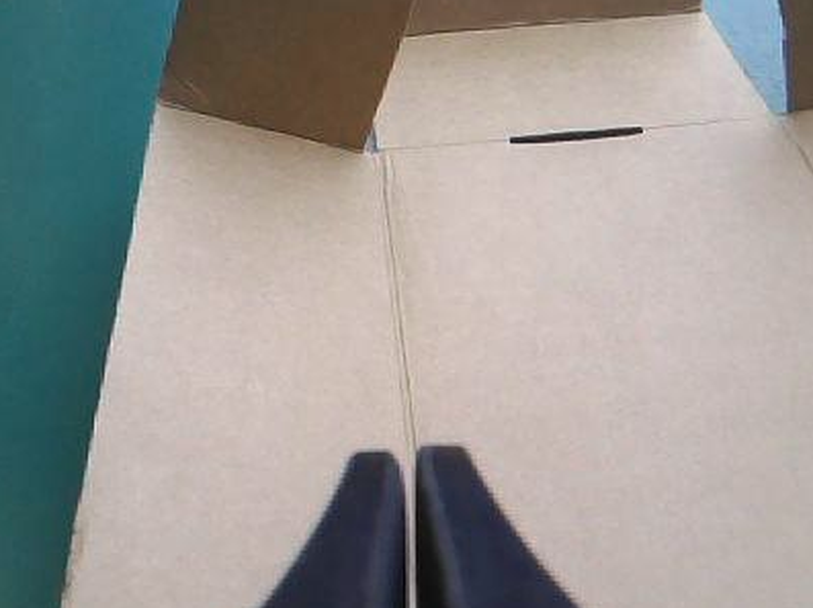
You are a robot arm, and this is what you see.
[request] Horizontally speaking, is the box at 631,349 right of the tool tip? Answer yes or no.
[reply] Yes.
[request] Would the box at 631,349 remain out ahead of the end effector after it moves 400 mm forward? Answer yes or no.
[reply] No.
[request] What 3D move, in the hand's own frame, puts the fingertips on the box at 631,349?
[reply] Right: 77 mm / down: 73 mm / forward: 197 mm.
